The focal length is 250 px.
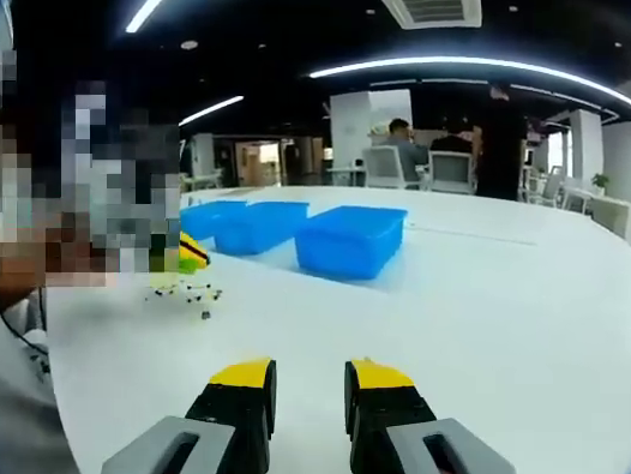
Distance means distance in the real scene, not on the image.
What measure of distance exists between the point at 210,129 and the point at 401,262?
16.029 ft

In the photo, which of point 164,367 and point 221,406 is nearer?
point 221,406

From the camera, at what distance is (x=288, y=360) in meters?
0.172

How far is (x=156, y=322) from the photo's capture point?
0.213 meters

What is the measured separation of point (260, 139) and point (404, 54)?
2.936 meters

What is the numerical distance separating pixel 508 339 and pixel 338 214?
0.319m

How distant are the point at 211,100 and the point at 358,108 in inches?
112.75

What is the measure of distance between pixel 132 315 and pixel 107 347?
61mm

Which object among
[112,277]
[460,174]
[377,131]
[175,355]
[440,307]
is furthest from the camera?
[377,131]

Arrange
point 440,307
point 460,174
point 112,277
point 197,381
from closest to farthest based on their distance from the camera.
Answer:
1. point 197,381
2. point 440,307
3. point 112,277
4. point 460,174

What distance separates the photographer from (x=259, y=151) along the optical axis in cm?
444.1

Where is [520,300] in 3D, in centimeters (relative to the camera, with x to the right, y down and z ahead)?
(22.6, 6.9, 20.5)

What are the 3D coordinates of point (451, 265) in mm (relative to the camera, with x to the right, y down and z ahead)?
(186, 38, 308)

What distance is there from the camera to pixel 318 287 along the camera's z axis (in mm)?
281

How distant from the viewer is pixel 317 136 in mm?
4585

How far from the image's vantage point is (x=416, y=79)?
3934mm

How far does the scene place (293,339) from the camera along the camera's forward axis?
0.646ft

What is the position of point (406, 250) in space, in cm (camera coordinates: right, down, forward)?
(14.1, 2.0, 37.6)

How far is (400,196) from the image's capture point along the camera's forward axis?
889 millimetres

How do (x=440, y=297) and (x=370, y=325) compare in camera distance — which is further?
(x=440, y=297)

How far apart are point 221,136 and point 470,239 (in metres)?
4.786

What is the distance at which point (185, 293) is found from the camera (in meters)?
0.272
